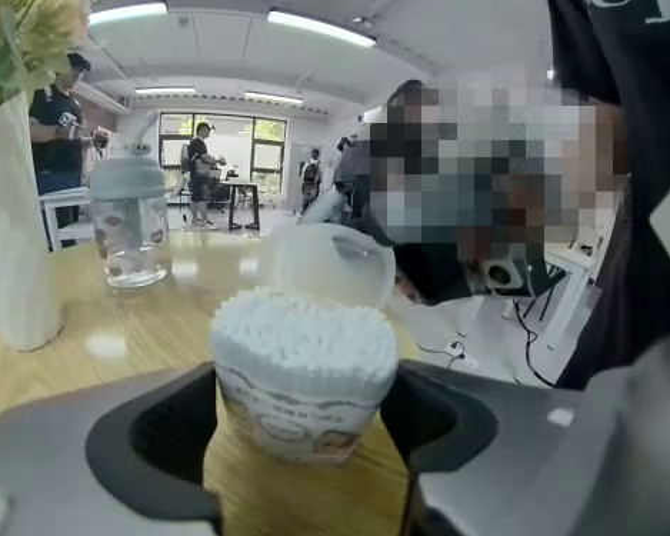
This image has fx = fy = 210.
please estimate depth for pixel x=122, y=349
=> 11.2 cm
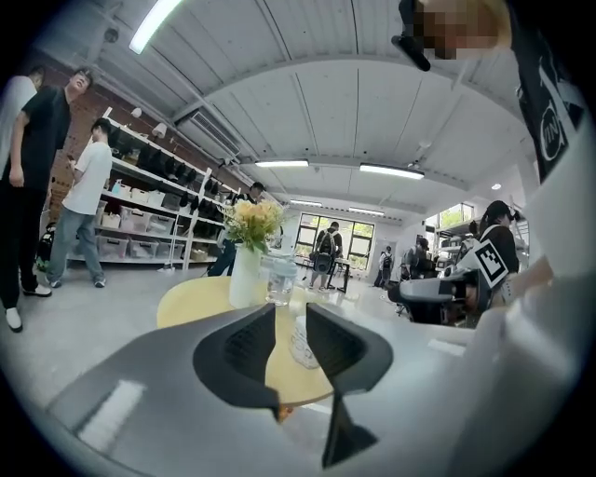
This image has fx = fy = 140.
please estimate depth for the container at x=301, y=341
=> 20.7 cm
